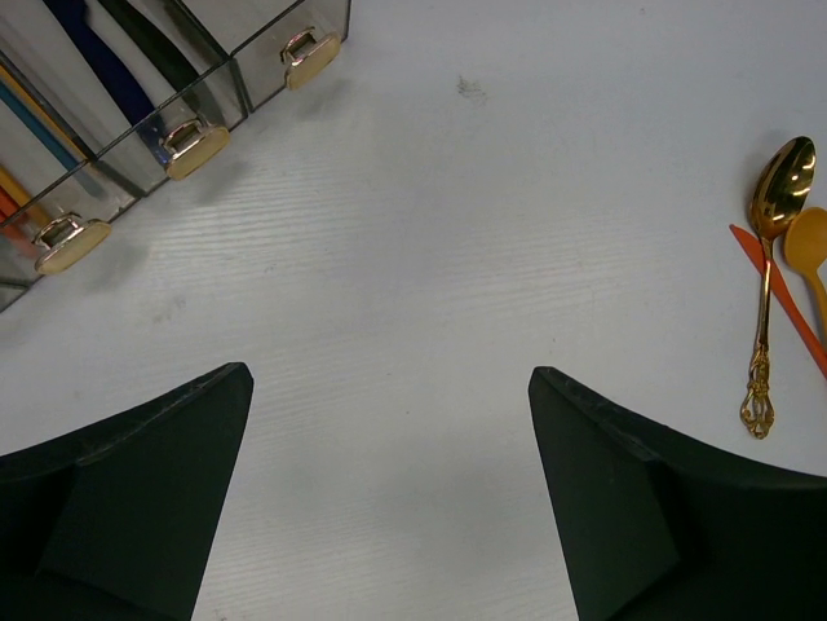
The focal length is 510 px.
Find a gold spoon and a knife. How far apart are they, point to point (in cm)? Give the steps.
Gold spoon: pixel (785, 181), depth ≈ 32.9 cm
Knife: pixel (751, 245), depth ≈ 34.9 cm
Gap in the image plane ≈ 4.0 cm
Depth gap = 34.9 - 32.9 = 2.0 cm
Distance = √(gap in the image plane² + depth gap²) = √(4.0² + 2.0²) = 4.5 cm
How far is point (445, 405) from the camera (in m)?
0.314
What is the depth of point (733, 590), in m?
0.062
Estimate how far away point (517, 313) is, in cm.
32.3
